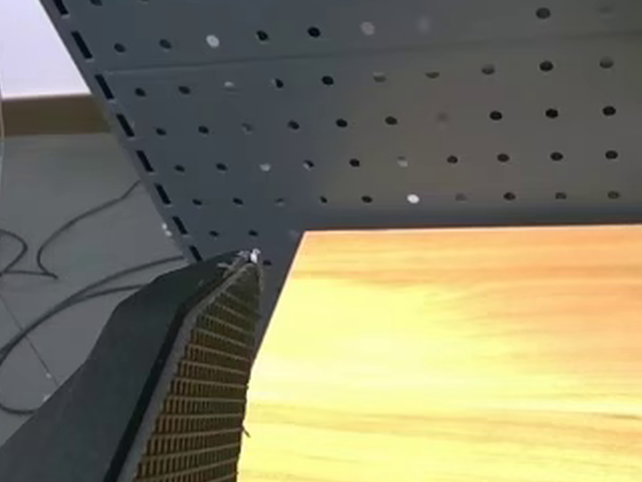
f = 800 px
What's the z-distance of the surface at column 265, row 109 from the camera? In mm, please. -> Close to 383 millimetres.
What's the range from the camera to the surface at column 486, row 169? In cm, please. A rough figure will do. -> It's about 37 centimetres away.
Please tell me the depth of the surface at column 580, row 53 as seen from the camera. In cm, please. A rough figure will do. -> About 30 centimetres.
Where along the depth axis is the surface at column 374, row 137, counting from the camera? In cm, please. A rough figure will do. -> It's about 37 centimetres away.
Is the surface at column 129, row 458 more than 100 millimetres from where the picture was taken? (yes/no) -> no
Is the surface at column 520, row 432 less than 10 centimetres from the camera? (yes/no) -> no
